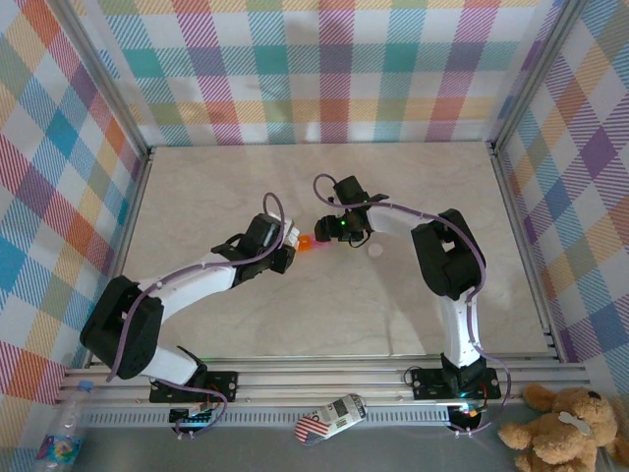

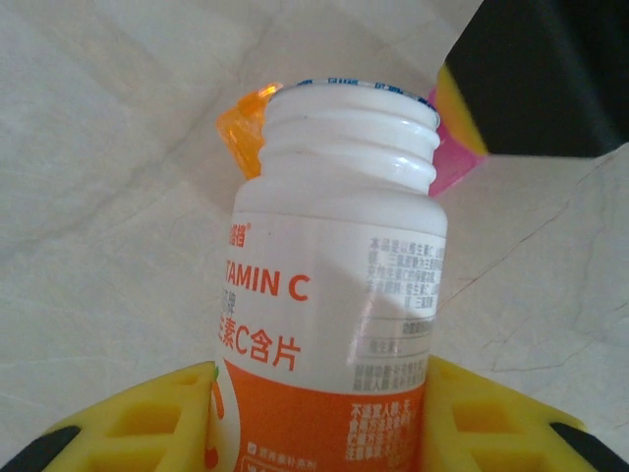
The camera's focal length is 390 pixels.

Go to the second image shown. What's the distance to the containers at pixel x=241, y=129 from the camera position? approximately 13.7 centimeters
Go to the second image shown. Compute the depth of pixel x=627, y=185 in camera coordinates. approximately 18.6 centimeters
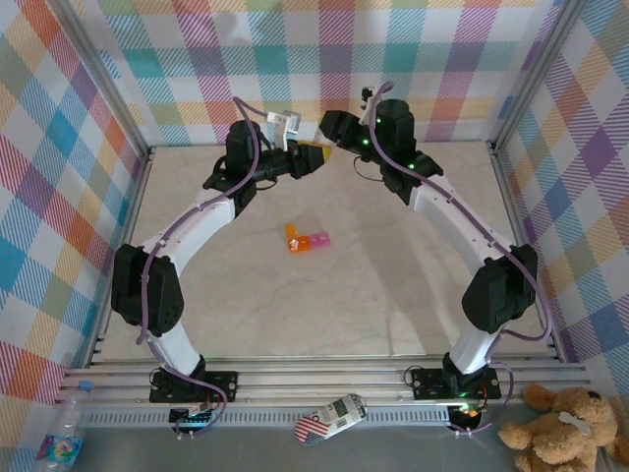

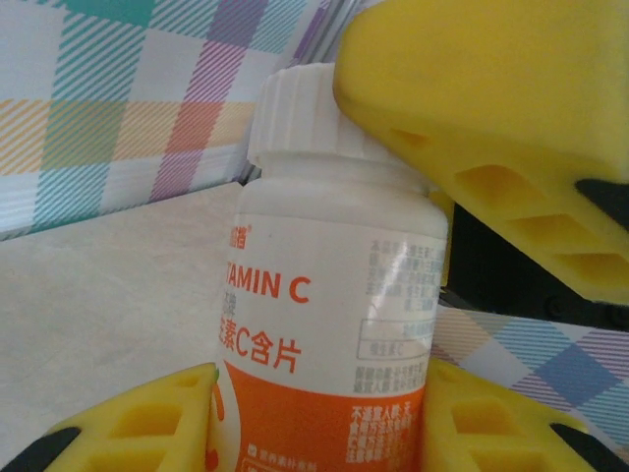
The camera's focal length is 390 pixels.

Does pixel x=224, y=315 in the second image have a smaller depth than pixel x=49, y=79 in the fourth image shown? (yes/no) yes
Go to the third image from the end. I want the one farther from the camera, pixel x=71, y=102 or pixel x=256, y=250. pixel x=71, y=102
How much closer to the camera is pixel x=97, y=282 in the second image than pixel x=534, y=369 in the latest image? 49.3 centimeters
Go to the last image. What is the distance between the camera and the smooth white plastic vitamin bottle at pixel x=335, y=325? approximately 6.7 centimeters
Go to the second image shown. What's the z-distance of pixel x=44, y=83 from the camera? approximately 19.5 centimeters
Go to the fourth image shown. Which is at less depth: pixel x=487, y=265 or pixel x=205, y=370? pixel x=205, y=370
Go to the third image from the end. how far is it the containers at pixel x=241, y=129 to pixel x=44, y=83 approximately 13.2 centimeters
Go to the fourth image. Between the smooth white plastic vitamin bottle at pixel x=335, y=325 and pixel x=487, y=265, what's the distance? approximately 7.7 centimeters
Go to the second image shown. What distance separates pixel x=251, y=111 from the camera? approximately 13.5 centimeters
